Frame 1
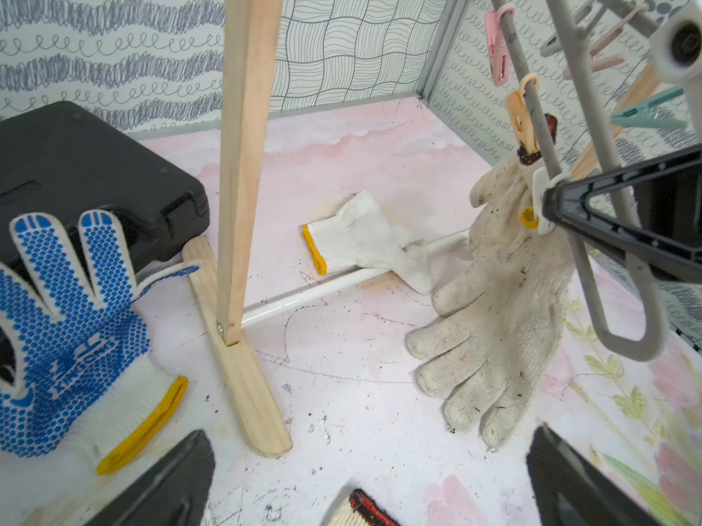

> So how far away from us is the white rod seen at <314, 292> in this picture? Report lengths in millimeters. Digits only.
338
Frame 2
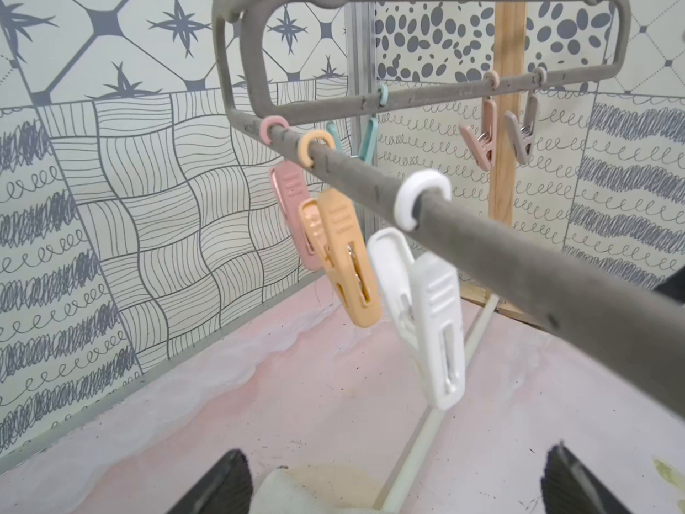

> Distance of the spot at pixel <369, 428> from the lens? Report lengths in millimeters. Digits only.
352
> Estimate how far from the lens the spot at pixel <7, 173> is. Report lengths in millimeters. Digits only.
342
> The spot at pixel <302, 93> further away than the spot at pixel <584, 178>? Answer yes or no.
yes
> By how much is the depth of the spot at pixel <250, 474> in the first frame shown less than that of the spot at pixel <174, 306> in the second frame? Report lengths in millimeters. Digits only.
214
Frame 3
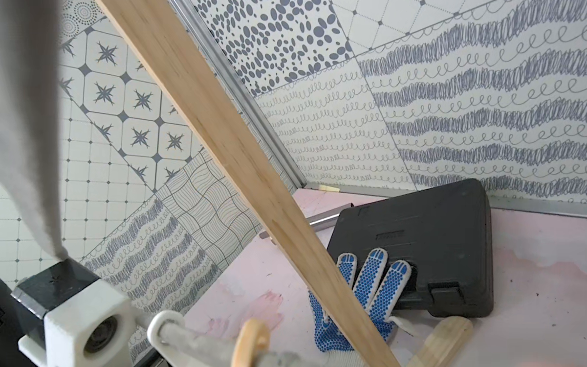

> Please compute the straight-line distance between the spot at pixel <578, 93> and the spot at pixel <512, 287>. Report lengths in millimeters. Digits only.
212
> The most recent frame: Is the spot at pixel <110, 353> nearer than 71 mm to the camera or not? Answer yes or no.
no
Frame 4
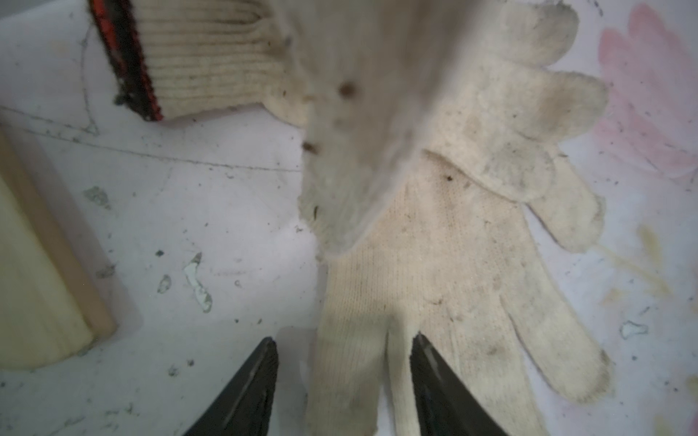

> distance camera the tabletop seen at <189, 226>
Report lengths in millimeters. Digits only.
98
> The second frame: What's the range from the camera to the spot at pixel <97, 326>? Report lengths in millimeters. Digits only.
420
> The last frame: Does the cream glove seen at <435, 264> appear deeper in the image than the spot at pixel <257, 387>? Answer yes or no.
yes
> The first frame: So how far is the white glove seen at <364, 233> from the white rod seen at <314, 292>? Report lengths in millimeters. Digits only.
96
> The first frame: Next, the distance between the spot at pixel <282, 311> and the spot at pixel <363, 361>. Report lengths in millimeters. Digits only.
96
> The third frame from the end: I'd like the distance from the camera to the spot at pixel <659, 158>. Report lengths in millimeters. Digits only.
358
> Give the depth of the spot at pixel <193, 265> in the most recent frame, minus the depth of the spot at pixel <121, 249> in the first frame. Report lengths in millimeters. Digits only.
-193
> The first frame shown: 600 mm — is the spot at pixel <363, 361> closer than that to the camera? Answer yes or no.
yes
